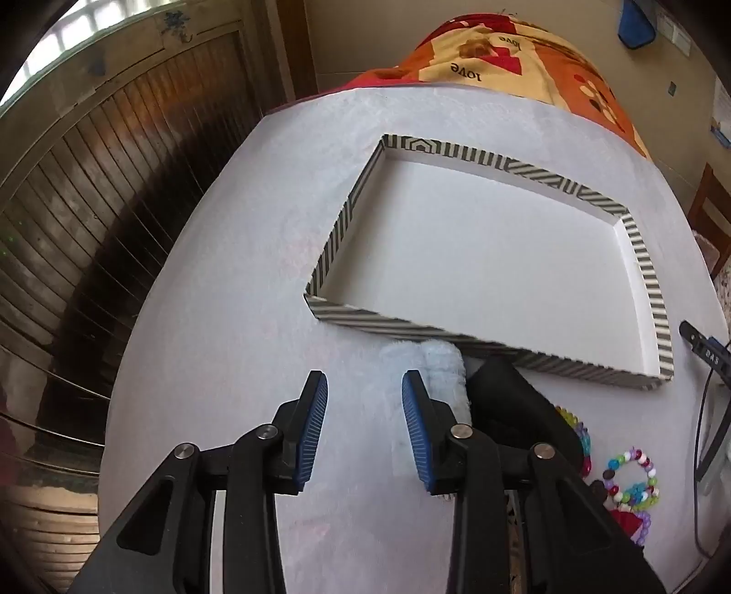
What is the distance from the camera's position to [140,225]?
11.61 inches

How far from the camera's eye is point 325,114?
33.3cm

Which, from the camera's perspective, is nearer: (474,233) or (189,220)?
(474,233)

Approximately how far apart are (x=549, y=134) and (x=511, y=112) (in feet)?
0.210

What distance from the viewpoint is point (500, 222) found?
0.831ft

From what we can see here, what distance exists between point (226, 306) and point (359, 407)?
0.142 meters

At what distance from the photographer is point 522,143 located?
0.285 meters

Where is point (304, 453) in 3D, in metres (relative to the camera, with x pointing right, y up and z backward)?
(-0.018, -0.045, -0.076)

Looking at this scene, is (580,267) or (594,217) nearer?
(580,267)

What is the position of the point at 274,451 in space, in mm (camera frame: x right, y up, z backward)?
(-27, -43, -72)

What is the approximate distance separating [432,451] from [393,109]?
395mm

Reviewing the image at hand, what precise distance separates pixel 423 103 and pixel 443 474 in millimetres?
415

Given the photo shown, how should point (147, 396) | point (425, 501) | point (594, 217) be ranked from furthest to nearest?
point (594, 217), point (147, 396), point (425, 501)

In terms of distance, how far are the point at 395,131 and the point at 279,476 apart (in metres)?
0.372

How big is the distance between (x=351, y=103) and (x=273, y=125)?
12.5 centimetres

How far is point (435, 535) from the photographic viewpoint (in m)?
0.134

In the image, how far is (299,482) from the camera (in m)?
0.065

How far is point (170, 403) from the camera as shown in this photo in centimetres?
18.3

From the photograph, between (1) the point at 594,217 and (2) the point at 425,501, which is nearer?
(2) the point at 425,501

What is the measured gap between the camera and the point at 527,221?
0.253 m

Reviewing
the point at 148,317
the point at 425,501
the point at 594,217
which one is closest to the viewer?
the point at 425,501

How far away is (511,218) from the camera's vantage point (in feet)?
0.839

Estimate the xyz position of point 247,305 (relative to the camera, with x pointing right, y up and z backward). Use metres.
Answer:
(-0.099, 0.001, -0.223)
